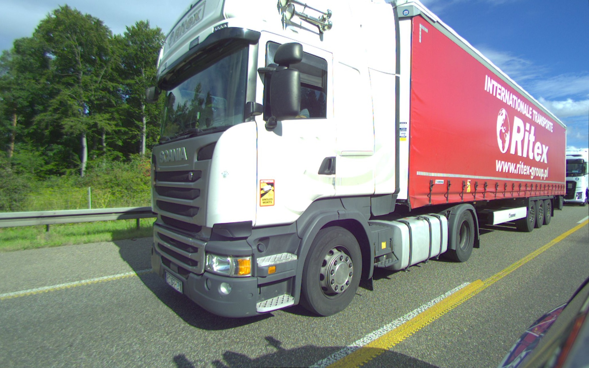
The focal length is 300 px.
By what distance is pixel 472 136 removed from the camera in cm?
580

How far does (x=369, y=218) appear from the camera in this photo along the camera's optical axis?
4813 mm

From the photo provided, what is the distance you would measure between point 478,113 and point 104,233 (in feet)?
30.7

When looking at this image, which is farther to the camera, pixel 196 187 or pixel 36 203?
pixel 36 203

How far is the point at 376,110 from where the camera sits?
12.8 feet

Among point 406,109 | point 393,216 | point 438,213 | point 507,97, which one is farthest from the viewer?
point 507,97

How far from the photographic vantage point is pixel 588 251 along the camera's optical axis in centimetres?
667

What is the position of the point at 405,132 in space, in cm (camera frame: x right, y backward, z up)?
(166, -441, 68)

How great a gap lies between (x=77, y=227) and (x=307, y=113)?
9891mm

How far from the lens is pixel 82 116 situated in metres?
43.3

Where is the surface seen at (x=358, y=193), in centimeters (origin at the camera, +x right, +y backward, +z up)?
(83, -370, -15)

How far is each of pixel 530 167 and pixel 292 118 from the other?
8.98m

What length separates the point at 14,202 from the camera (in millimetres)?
12264

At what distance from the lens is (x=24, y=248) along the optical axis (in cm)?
651

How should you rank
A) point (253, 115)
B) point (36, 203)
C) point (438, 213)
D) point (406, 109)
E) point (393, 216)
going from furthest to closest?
point (36, 203)
point (438, 213)
point (393, 216)
point (406, 109)
point (253, 115)

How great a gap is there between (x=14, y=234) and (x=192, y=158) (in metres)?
8.37

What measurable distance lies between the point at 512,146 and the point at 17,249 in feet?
37.9

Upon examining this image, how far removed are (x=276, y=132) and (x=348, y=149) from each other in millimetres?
981

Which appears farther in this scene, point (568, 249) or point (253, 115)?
point (568, 249)

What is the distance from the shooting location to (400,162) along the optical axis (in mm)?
4189

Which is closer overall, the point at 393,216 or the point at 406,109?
the point at 406,109

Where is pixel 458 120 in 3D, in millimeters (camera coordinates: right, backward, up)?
(2953, -5352, 1007)

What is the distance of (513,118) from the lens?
764cm
